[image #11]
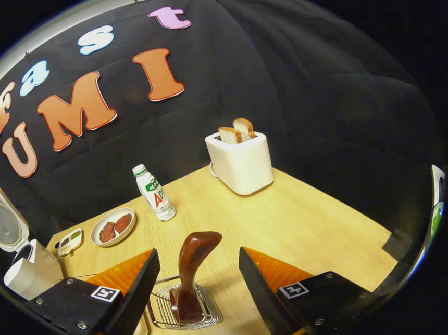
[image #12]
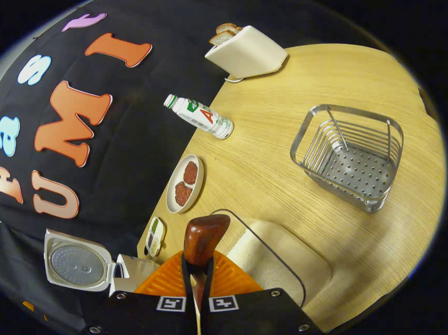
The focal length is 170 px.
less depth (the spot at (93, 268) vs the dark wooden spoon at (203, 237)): dark wooden spoon at (203, 237)
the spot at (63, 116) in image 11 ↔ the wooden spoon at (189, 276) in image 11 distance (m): 0.836
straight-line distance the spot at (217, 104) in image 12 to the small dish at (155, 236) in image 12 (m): 0.643
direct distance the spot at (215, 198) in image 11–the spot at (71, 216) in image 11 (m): 0.828
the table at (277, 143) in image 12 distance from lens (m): 0.317
